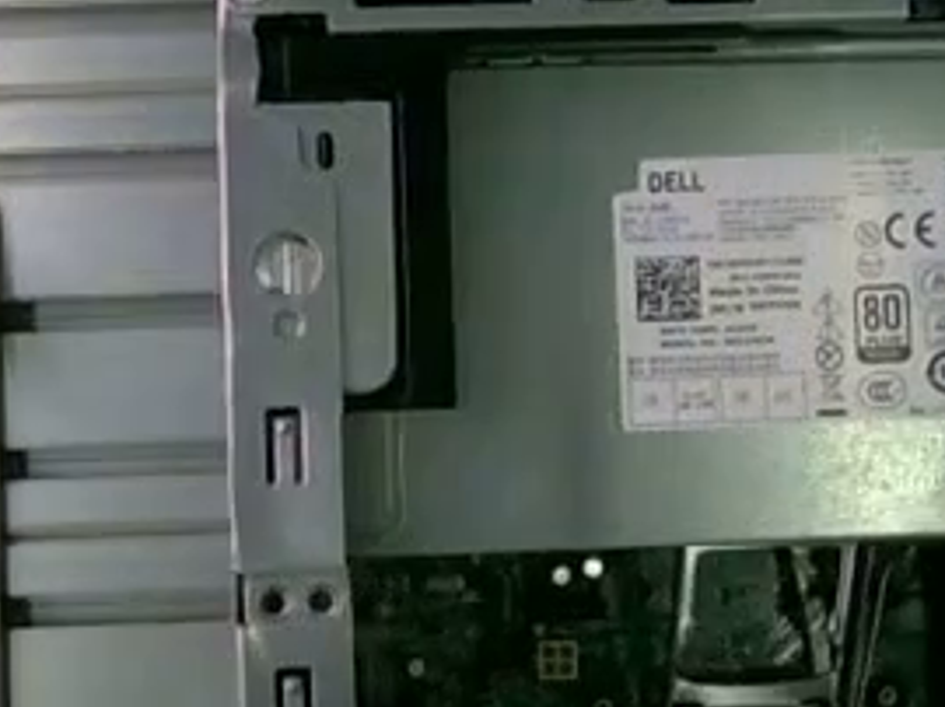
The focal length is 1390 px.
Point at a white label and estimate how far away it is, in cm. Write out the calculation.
Pixel: (918, 281)
Edge pixels: (852, 155), (864, 417)
Span in the image = √((864 - 852)² + (417 - 155)²) = 262 px
Physical span ≈ 4.1 cm
Depth = focal length × physical span / span in the image = 1390 × 4.1 / 262 = 21.8 cm
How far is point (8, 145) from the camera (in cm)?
37.1
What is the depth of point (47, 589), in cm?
37.2
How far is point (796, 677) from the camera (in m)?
0.357
